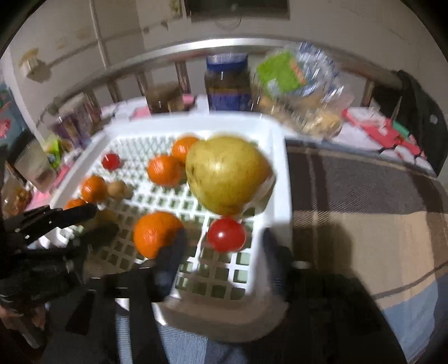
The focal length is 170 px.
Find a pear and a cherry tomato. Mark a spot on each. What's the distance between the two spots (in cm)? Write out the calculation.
Pear: pixel (227, 172), depth ~ 11.0 cm
Cherry tomato: pixel (226, 235), depth ~ 12.5 cm
Difference across the image ~ 4.6 cm
Depth difference = 12.5 - 11.0 = 1.5 cm
Straight-line distance = sqrt(difference across the image**2 + depth difference**2) = sqrt(4.6**2 + 1.5**2) = 4.8 cm
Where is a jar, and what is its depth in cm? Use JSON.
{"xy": [227, 76], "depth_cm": 20.4}
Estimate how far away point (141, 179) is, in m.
0.204
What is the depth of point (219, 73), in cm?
20.3
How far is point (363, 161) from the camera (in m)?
0.204
